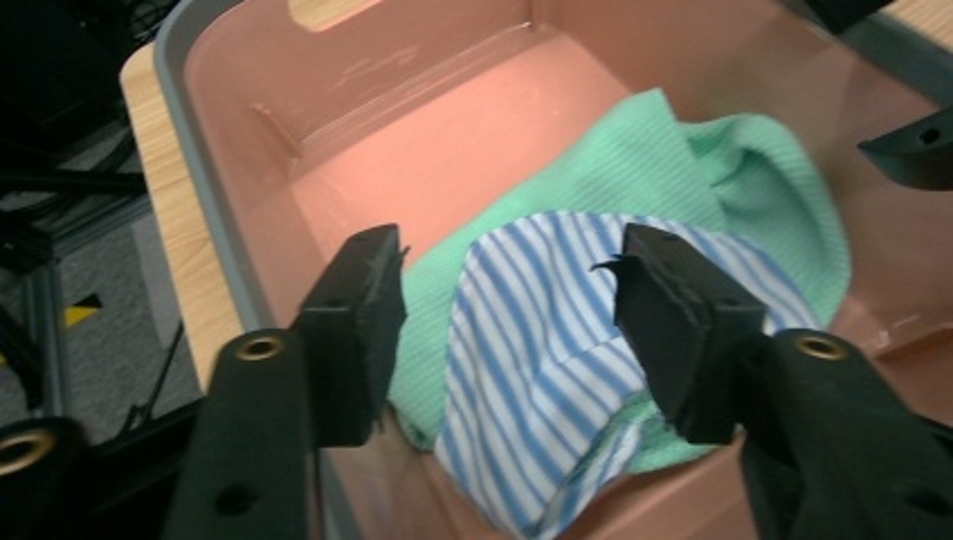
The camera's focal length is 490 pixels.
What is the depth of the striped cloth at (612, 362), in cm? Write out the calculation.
Real size ≈ 10.0 cm
Edges: (531, 216), (669, 463)
Apparent size = √((669 - 531)² + (463 - 216)²) = 283 px
Depth = focal length · real size / apparent size = 490 · 10.0 / 283 = 17.3 cm
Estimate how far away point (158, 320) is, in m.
1.045
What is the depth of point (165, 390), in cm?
97.1
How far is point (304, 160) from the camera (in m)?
0.261
